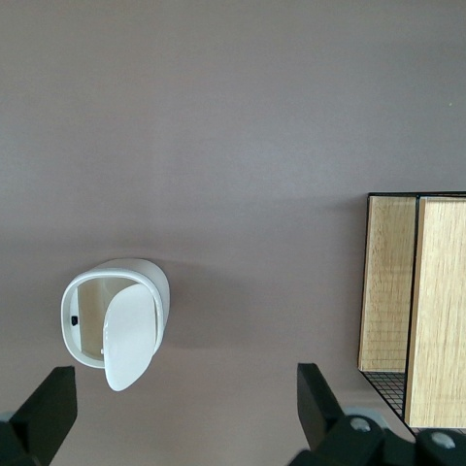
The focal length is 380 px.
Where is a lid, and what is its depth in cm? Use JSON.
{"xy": [130, 313], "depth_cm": 47.1}
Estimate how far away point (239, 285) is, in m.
0.62
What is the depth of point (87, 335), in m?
0.52
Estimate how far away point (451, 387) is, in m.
0.45
